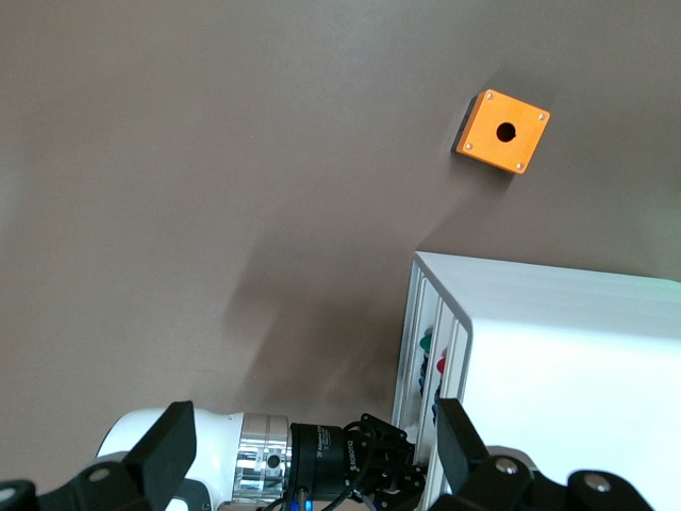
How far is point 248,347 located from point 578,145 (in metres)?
0.523

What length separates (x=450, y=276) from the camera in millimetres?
421

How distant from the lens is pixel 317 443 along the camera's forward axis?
0.393 metres

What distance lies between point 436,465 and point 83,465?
59.6 cm

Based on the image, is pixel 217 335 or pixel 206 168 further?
pixel 217 335

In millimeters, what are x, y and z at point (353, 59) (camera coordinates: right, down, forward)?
(13, -243, 503)

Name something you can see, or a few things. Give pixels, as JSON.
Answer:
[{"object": "red cap", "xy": [441, 364]}]

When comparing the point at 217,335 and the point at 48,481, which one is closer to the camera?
the point at 217,335

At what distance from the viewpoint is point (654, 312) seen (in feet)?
1.203

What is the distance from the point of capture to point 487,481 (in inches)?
3.86

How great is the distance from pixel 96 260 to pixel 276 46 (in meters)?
0.380

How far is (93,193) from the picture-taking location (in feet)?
1.813

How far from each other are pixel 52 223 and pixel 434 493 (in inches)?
22.97

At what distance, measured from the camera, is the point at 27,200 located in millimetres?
557

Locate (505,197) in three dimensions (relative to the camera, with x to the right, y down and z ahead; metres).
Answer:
(0.213, -0.078, 0.538)

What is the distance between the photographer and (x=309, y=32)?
1.633 feet

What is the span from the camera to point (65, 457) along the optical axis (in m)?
0.654

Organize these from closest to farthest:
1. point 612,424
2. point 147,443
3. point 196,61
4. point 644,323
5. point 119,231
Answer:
1. point 147,443
2. point 612,424
3. point 644,323
4. point 196,61
5. point 119,231
